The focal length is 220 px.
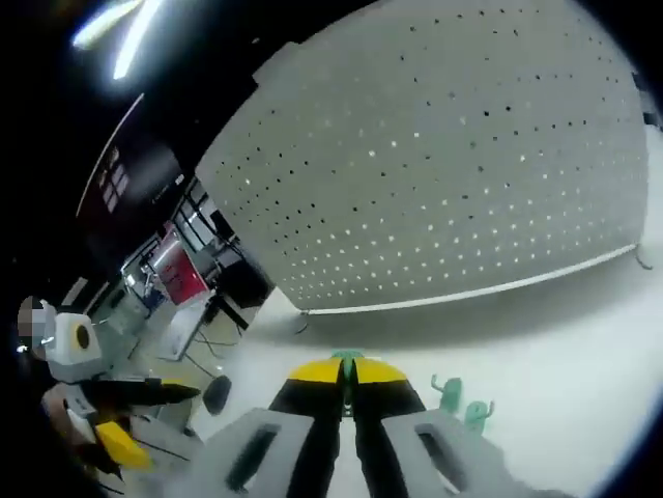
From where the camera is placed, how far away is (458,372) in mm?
206

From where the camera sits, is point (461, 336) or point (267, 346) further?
point (267, 346)

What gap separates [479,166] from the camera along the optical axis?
17.7 centimetres

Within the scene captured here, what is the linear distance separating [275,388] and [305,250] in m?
0.252

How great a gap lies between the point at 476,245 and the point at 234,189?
35.5 centimetres

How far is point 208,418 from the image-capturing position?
0.309m

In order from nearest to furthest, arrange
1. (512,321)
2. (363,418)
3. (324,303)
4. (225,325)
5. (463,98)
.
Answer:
(363,418) → (463,98) → (512,321) → (324,303) → (225,325)

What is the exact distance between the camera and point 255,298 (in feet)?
8.348

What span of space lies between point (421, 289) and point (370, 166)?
191mm

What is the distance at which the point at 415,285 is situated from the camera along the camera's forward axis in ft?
1.005

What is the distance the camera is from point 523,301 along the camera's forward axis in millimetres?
217

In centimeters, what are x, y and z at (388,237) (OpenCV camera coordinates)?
(5.6, -2.2, 27.1)

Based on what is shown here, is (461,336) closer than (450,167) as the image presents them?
No

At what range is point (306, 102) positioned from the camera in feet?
0.630

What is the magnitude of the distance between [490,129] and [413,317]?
27.3 cm

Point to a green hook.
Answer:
(347, 357)

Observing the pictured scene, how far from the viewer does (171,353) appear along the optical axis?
436 mm

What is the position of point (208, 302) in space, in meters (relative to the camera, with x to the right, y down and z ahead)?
(-0.407, 0.142, 0.557)
